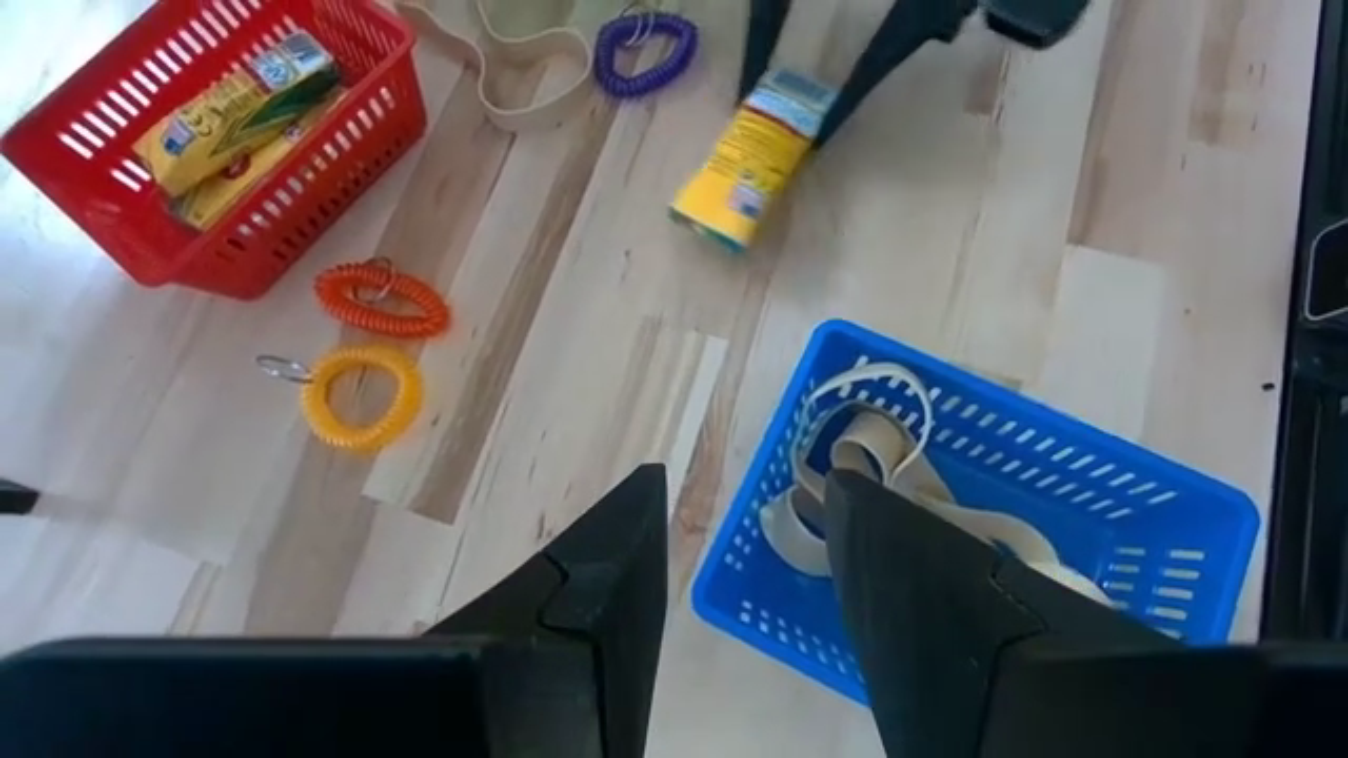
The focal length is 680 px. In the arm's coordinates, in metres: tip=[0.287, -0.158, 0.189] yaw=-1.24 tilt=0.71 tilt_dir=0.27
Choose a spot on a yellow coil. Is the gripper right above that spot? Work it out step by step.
Yellow coil: at (363, 441)
Going straight down, the gripper lands at: (693, 571)
Gap right in the image ≈ -0.140 m
Gap up in the image ≈ 0.061 m
Image right, in the arm's axes = (cos(yaw), sin(yaw)) = (cos(-1.24), sin(-1.24)) = (0.325, -0.946)
Image up, in the arm's axes = (-sin(yaw), cos(yaw)) = (0.946, 0.325)
Move = gap right × image right + gap up × image up = -0.140 × (0.325, -0.946) + 0.061 × (0.946, 0.325) = (0.012, 0.152) m
Target = tip + move = (0.287, -0.158) + (0.012, 0.152) = (0.299, -0.006) m
Distance to move = √(0.012² + 0.152²) = 0.152 m
Lined up (within 0.02 m)? 0.152 ≥ 0.02, so no
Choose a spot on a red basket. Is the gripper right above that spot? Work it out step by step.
Red basket: at (194, 38)
Going straight down, the gripper lands at: (693, 571)
Gap right in the image ≈ -0.235 m
Gap up in the image ≈ 0.247 m
Image right, in the arm's axes = (cos(yaw), sin(yaw)) = (cos(-1.24), sin(-1.24)) = (0.325, -0.946)
Image up, in the arm's axes = (-sin(yaw), cos(yaw)) = (0.946, 0.325)
Move = gap right × image right + gap up × image up = -0.235 × (0.325, -0.946) + 0.247 × (0.946, 0.325) = (0.157, 0.303) m
Target = tip + move = (0.287, -0.158) + (0.157, 0.303) = (0.444, 0.145) m
Distance to move = √(0.157² + 0.303²) = 0.341 m
Lined up (within 0.02 m)? 0.341 ≥ 0.02, so no
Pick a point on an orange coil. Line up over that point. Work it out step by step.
Orange coil: at (340, 285)
Going straight down, the gripper lands at: (693, 571)
Gap right in the image ≈ -0.160 m
Gap up in the image ≈ 0.133 m
Image right, in the arm's axes = (cos(yaw), sin(yaw)) = (cos(-1.24), sin(-1.24)) = (0.325, -0.946)
Image up, in the arm's axes = (-sin(yaw), cos(yaw)) = (0.946, 0.325)
Move = gap right × image right + gap up × image up = -0.160 × (0.325, -0.946) + 0.133 × (0.946, 0.325) = (0.074, 0.195) m
Target = tip + move = (0.287, -0.158) + (0.074, 0.195) = (0.361, 0.037) m
Distance to move = √(0.074² + 0.195²) = 0.209 m
Lined up to begin with (within 0.02 m)? 0.209 ≥ 0.02, so no
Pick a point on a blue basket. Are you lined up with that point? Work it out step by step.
Blue basket: at (1144, 523)
Going straight down, the gripper lands at: (693, 571)
Gap right in the image ≈ 0.168 m
Gap up in the image ≈ 0.018 m
Image right, in the arm's axes = (cos(yaw), sin(yaw)) = (cos(-1.24), sin(-1.24)) = (0.325, -0.946)
Image up, in the arm's axes = (-sin(yaw), cos(yaw)) = (0.946, 0.325)
Move = gap right × image right + gap up × image up = 0.168 × (0.325, -0.946) + 0.018 × (0.946, 0.325) = (0.072, -0.153) m
Target = tip + move = (0.287, -0.158) + (0.072, -0.153) = (0.359, -0.311) m
Distance to move = √(0.072² + (-0.153)²) = 0.169 m
Lined up (within 0.02 m)? 0.169 ≥ 0.02, so no
